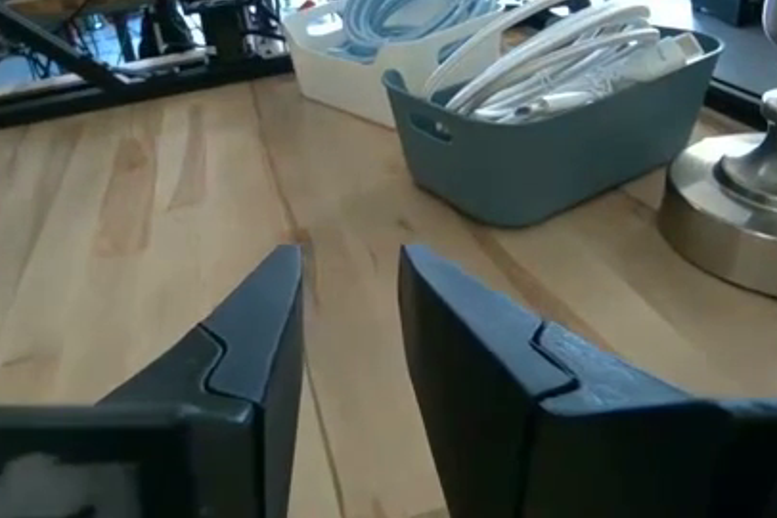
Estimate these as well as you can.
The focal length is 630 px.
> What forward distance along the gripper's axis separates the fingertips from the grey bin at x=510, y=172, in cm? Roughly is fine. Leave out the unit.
24
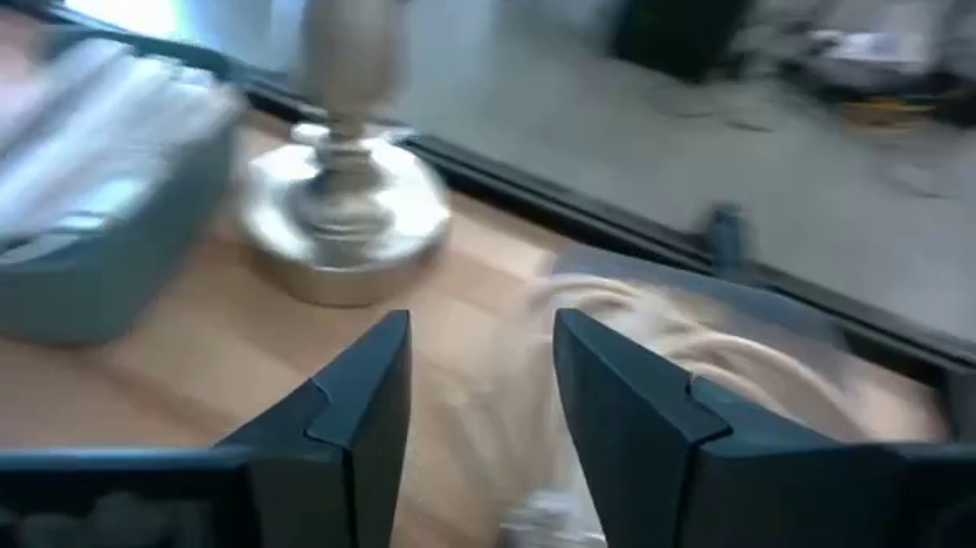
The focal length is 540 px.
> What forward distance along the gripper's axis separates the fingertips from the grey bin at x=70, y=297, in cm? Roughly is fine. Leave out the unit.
13
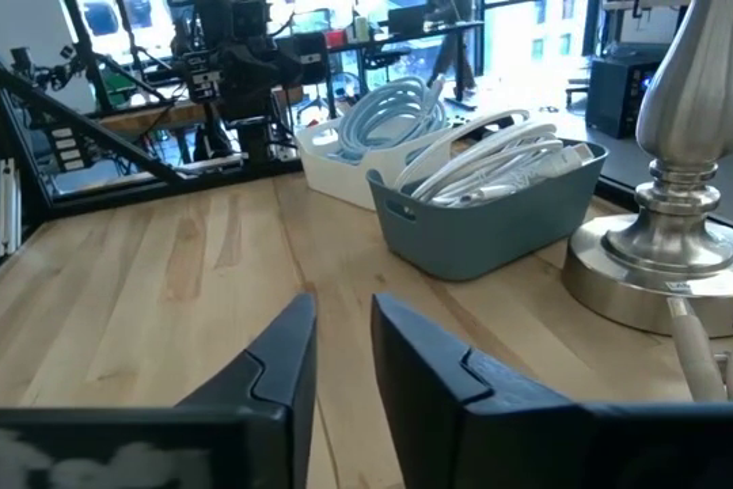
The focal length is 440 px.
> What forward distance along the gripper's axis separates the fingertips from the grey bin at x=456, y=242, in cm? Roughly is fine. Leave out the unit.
24
